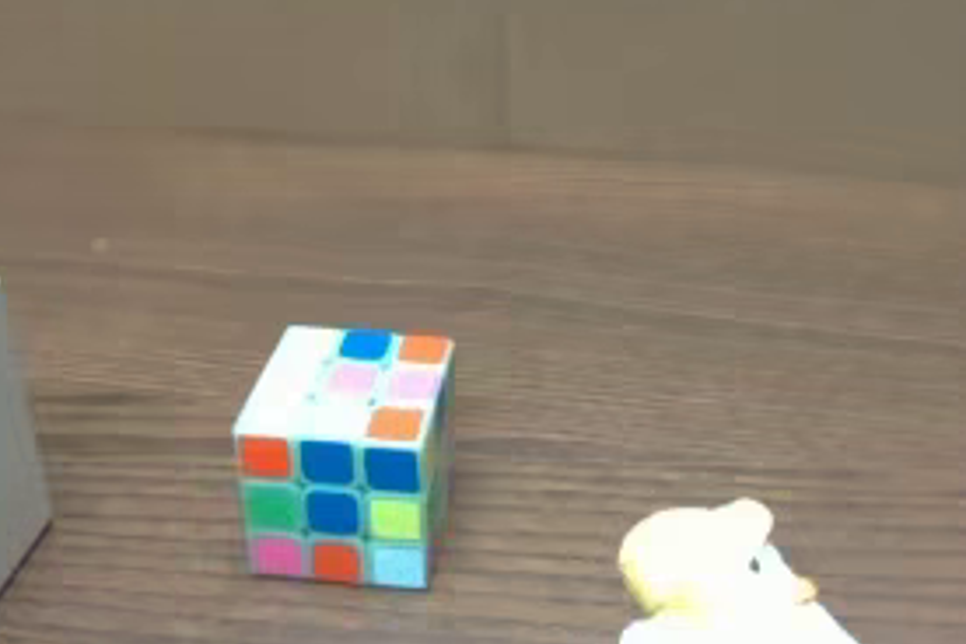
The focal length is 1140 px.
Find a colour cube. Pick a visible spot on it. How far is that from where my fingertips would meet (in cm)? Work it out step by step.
Where the fingertips would meet: at (498, 608), depth ≈ 9.5 cm
Colour cube: at (344, 421), depth ≈ 33.8 cm
Forward = object depth - fingertip depth = 33.8 - 9.5 = 24.3 cm
Right of the fingertips ≈ -4.6 cm
Down from the fingertips ≈ 3.4 cm
Total distance = √(forward² + right² + down²) = √(24.3² + (-4.6)² + 3.4²) = 25.0 cm
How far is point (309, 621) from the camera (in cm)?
33.6
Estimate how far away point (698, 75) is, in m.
0.607
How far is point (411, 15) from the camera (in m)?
0.617
